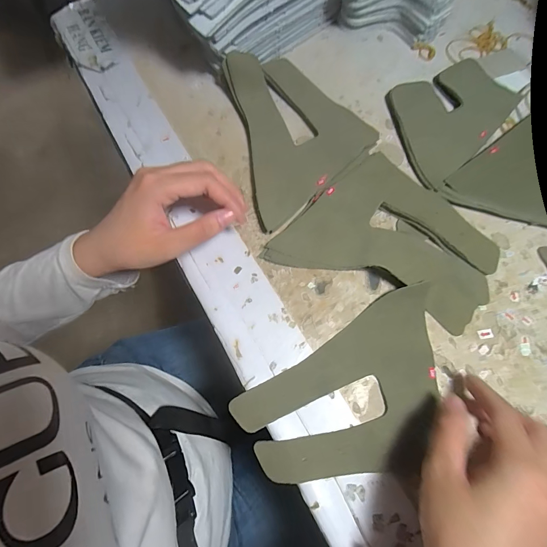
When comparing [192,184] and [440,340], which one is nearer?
[192,184]

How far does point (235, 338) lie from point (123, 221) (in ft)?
0.411

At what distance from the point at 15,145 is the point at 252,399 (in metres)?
1.872

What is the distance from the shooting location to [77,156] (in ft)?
4.821

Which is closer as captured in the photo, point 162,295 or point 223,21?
point 223,21

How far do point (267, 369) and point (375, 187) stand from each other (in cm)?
18.8

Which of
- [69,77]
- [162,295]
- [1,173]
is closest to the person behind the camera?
[162,295]

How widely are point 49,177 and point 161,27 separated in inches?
57.39

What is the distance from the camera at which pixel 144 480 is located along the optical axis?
256 mm

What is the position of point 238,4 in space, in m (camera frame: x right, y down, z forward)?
(-0.030, -0.230, 0.292)

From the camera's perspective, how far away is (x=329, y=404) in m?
0.266

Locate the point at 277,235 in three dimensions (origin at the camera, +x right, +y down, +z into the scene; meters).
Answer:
(0.004, -0.034, 0.307)

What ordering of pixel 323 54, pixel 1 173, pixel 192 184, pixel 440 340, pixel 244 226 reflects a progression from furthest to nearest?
pixel 1 173
pixel 323 54
pixel 244 226
pixel 440 340
pixel 192 184

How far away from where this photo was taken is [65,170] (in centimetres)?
151.3

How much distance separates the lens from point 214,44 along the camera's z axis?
1.031 feet

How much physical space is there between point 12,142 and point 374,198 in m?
1.879

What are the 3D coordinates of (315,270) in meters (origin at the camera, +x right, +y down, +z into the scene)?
(0.037, -0.003, 0.300)

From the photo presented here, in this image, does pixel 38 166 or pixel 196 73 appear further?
pixel 38 166

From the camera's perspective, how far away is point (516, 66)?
14.46 inches

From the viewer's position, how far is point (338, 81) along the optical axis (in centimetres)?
36.6

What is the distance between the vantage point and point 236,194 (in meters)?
0.276

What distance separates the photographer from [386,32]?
390 millimetres

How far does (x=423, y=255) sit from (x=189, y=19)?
277mm
